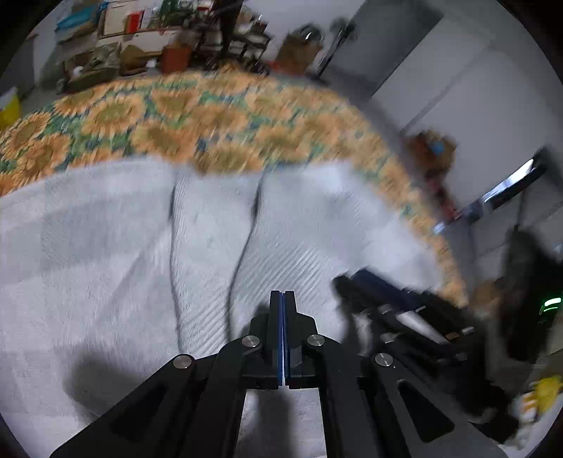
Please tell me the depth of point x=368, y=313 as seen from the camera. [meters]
Around 0.160 meters.
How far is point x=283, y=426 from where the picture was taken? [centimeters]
It's about 9.7 centimeters away.
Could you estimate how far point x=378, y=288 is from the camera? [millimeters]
Point x=378, y=288 sits about 167 millimeters away.
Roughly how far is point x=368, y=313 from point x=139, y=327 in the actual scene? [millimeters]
Estimated: 163 millimeters.
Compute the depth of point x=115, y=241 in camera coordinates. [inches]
Close to 3.9 inches.
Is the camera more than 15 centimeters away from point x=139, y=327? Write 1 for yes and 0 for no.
0
